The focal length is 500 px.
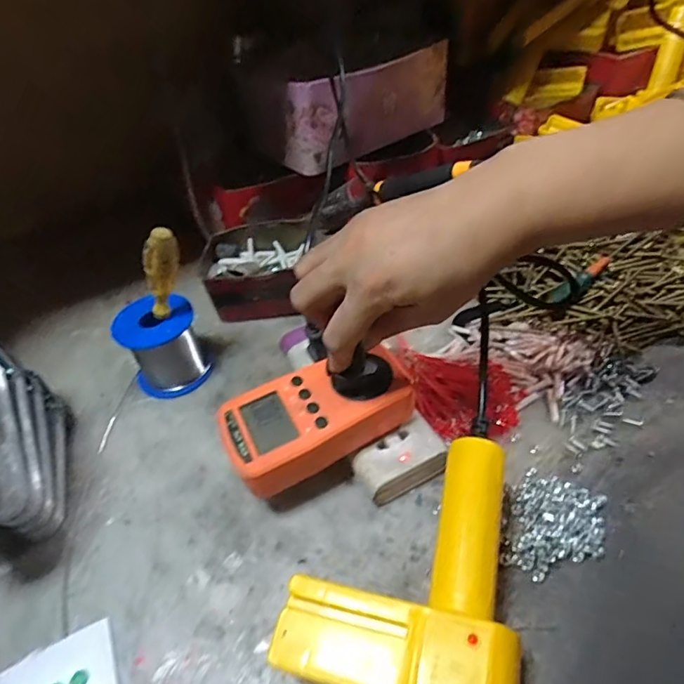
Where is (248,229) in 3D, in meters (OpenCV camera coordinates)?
(-0.097, -0.117, 0.515)

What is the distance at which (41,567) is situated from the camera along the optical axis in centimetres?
32.8

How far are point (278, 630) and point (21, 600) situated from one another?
0.616 ft

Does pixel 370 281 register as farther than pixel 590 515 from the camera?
No

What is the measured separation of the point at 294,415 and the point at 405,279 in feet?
0.418

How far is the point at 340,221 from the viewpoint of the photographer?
21.81 inches

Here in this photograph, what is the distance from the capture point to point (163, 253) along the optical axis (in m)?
0.363

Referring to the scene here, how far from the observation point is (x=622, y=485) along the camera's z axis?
13.11 inches

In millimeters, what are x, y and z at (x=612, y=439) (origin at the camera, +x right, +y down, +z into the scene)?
(194, 70, 359)

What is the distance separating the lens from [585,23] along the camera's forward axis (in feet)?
2.056

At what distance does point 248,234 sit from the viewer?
1.701 feet

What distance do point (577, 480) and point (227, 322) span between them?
1.097 ft

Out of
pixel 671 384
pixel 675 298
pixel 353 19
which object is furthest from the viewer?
pixel 353 19

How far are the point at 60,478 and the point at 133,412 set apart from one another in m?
0.074

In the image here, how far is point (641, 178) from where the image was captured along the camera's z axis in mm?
223

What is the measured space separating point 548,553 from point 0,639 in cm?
33.3

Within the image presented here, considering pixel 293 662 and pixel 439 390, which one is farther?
pixel 439 390

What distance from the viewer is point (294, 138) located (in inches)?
19.71

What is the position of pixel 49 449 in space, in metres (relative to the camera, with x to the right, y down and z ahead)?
(-0.215, 0.079, 0.365)

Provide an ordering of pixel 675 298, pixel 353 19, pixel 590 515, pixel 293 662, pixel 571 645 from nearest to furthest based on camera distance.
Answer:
1. pixel 293 662
2. pixel 571 645
3. pixel 590 515
4. pixel 675 298
5. pixel 353 19

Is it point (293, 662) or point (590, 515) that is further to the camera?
point (590, 515)

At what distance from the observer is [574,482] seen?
0.335 metres

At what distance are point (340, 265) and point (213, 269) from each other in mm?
272
